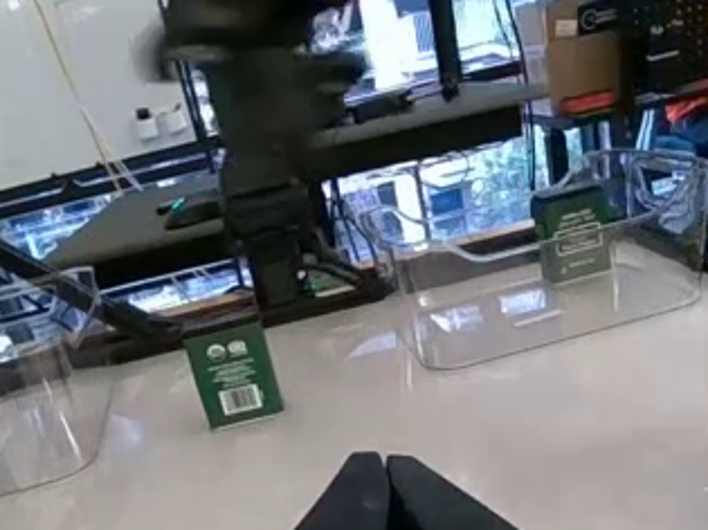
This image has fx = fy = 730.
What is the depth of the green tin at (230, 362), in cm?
56.0
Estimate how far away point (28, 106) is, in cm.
343.1
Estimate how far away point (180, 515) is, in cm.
44.6
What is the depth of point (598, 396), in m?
0.465
